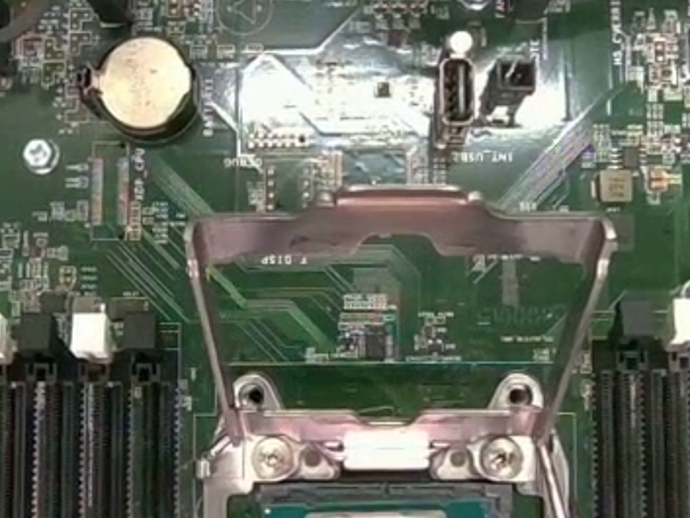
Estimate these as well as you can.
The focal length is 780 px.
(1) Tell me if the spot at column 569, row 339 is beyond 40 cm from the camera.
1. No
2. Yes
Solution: 1. No
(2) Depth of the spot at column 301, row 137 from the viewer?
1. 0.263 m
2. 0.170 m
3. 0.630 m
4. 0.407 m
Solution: 2. 0.170 m
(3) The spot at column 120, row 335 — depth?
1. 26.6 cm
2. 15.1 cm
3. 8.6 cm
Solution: 2. 15.1 cm
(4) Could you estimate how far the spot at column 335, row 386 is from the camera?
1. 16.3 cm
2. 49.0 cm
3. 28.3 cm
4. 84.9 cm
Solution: 1. 16.3 cm
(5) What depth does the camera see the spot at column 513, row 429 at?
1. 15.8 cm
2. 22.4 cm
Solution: 1. 15.8 cm
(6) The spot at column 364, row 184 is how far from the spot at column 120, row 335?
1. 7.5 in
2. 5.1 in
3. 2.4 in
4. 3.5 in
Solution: 3. 2.4 in
